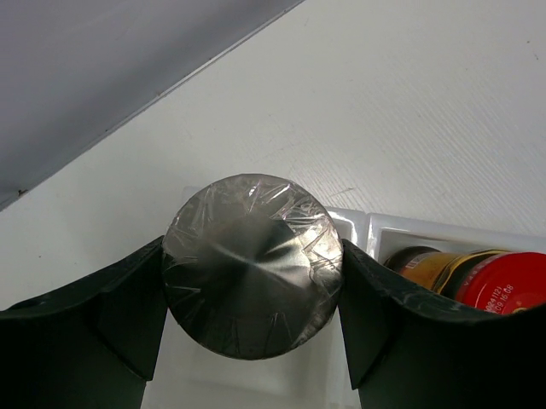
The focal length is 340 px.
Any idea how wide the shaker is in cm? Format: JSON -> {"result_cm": 6.5}
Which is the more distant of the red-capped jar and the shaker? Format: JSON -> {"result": "red-capped jar"}
